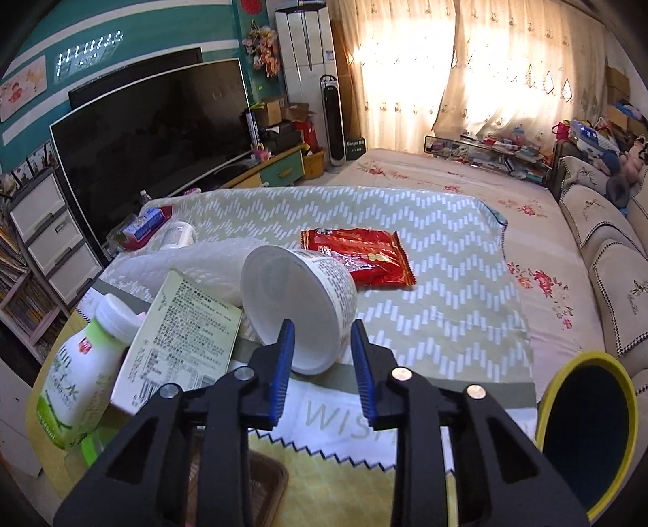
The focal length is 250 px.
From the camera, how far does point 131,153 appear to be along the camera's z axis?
108.8cm

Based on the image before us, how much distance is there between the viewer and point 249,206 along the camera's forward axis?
0.37 meters

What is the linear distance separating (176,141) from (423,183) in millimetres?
1771

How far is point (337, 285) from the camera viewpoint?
0.15 meters

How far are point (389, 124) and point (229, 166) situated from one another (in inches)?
69.67

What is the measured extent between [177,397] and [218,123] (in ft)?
6.66

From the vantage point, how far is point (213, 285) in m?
0.20

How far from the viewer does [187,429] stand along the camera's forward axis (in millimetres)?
60

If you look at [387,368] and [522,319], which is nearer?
[387,368]

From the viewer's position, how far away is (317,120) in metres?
2.15

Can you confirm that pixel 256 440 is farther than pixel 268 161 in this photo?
No

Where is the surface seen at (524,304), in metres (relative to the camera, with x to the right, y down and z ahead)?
(0.821, 0.154, 0.758)

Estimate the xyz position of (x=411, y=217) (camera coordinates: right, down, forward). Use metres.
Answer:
(0.114, -0.063, 0.302)

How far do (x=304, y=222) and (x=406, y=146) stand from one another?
2.63 metres

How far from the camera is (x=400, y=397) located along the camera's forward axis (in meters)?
0.07

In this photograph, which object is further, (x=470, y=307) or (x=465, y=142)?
(x=465, y=142)

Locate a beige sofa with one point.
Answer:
(599, 251)

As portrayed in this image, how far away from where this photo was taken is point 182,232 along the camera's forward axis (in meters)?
0.30
